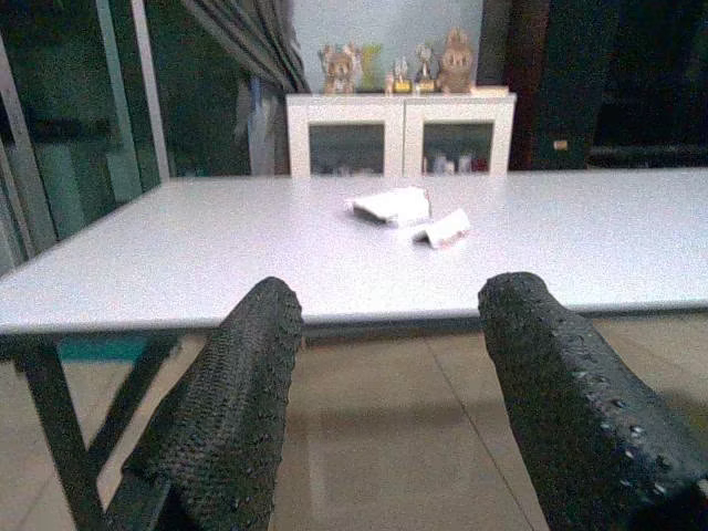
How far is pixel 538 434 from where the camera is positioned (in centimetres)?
7.5

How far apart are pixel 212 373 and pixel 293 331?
0.030m

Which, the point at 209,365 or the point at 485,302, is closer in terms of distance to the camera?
the point at 209,365

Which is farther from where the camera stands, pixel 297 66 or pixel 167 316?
pixel 297 66

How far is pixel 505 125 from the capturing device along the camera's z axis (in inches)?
55.58

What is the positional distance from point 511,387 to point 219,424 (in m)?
0.054

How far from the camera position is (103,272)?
1.762ft

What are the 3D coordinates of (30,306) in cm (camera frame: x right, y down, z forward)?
(-33.0, 4.2, 45.3)

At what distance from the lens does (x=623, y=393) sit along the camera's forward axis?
62 millimetres

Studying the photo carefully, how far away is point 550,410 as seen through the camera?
0.071m

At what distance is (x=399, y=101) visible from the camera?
4.432ft

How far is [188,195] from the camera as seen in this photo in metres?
0.896

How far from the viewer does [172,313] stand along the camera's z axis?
1.448 feet

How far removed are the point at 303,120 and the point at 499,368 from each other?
1.332 meters

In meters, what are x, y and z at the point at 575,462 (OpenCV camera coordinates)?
(0.032, 0.029, 0.064)

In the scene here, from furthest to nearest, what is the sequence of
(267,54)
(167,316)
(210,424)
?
(267,54), (167,316), (210,424)

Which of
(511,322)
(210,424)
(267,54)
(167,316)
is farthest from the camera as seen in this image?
(267,54)

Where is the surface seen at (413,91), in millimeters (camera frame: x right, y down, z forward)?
(199, -606, 1565)

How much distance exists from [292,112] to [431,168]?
48.4 cm

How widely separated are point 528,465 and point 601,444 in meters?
0.022

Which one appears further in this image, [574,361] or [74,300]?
[74,300]

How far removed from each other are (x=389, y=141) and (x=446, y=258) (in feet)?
2.983

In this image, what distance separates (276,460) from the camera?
0.076 m
